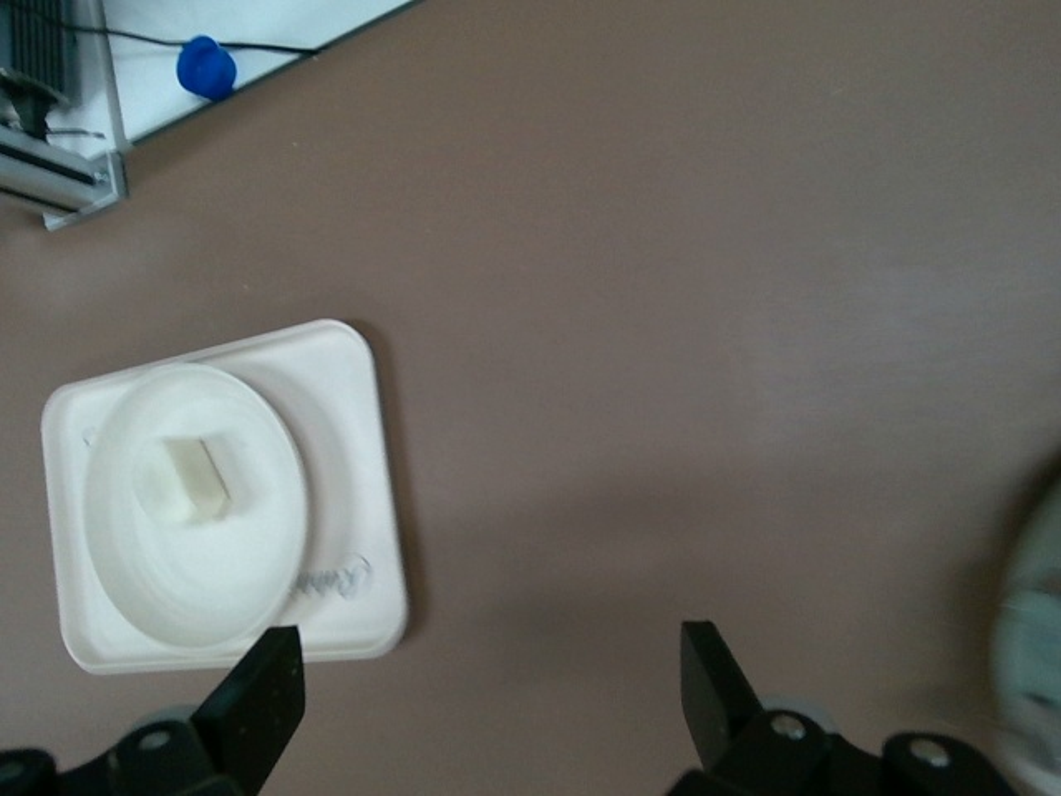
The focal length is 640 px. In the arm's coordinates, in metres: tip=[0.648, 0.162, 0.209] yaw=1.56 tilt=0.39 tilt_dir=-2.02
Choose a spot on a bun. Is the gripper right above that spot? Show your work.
Bun: pixel (196, 476)
Spot straight below the gripper: (643, 521)
Error right in the image ~ -0.320 m
Error up in the image ~ 0.024 m
Image right, in the arm's axes = (cos(yaw), sin(yaw)) = (cos(1.56), sin(1.56)) = (0.011, 1.000)
Image up, in the arm's axes = (-sin(yaw), cos(yaw)) = (-1.000, 0.011)
Move = error right * image right + error up * image up = -0.320 * (0.011, 1.000) + 0.024 * (-1.000, 0.011) = (-0.028, -0.320) m
New position = tip + move = (0.648, 0.162) + (-0.028, -0.320) = (0.620, -0.158) m
Length of the move = sqrt((-0.028)**2 + (-0.320)**2) = 0.321 m
Lined up (within 0.02 m)? 0.321 >= 0.02, so no
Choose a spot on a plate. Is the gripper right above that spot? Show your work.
Plate: pixel (251, 572)
Spot straight below the gripper: (643, 521)
Error right in the image ~ -0.277 m
Error up in the image ~ -0.044 m
Image right, in the arm's axes = (cos(yaw), sin(yaw)) = (cos(1.56), sin(1.56)) = (0.011, 1.000)
Image up, in the arm's axes = (-sin(yaw), cos(yaw)) = (-1.000, 0.011)
Move = error right * image right + error up * image up = -0.277 * (0.011, 1.000) + (-0.044) * (-1.000, 0.011) = (0.041, -0.277) m
New position = tip + move = (0.648, 0.162) + (0.041, -0.277) = (0.689, -0.115) m
Length of the move = sqrt(0.041**2 + (-0.277)**2) = 0.280 m
Lined up (within 0.02 m)? 0.280 >= 0.02, so no
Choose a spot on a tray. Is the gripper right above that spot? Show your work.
Tray: pixel (363, 483)
Spot straight below the gripper: (643, 521)
Error right in the image ~ -0.182 m
Error up in the image ~ 0.020 m
Image right, in the arm's axes = (cos(yaw), sin(yaw)) = (cos(1.56), sin(1.56)) = (0.011, 1.000)
Image up, in the arm's axes = (-sin(yaw), cos(yaw)) = (-1.000, 0.011)
Move = error right * image right + error up * image up = -0.182 * (0.011, 1.000) + 0.020 * (-1.000, 0.011) = (-0.022, -0.182) m
New position = tip + move = (0.648, 0.162) + (-0.022, -0.182) = (0.626, -0.020) m
Length of the move = sqrt((-0.022)**2 + (-0.182)**2) = 0.183 m
Lined up (within 0.02 m)? 0.183 >= 0.02, so no
